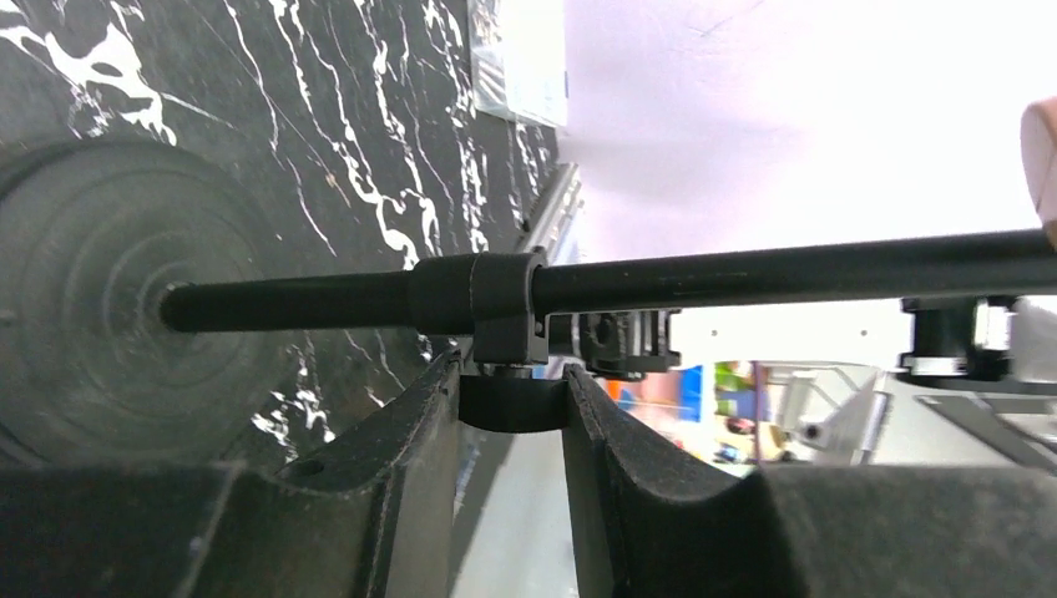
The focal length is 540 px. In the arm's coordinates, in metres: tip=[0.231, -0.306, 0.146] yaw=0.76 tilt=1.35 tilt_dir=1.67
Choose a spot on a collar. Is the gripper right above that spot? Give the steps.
Collar: at (480, 303)
Spot straight below the gripper: (205, 354)
Gap right in the image ≈ -0.022 m, after correcting for the viewing angle (in raw pixels, the point is right of the landing spot)
Gap up in the image ≈ 0.017 m
Image right, in the arm's axes = (cos(yaw), sin(yaw)) = (cos(0.76), sin(0.76)) = (0.725, 0.689)
Image up, in the arm's axes = (-sin(yaw), cos(yaw)) = (-0.689, 0.725)
Move = gap right × image right + gap up × image up = -0.022 × (0.725, 0.689) + 0.017 × (-0.689, 0.725) = (-0.028, -0.003) m
Target = tip + move = (0.231, -0.306) + (-0.028, -0.003) = (0.203, -0.309) m
Length of the move = √((-0.028)² + (-0.003)²) = 0.028 m
Lined up (within 0.02 m)? 0.028 ≥ 0.02, so no
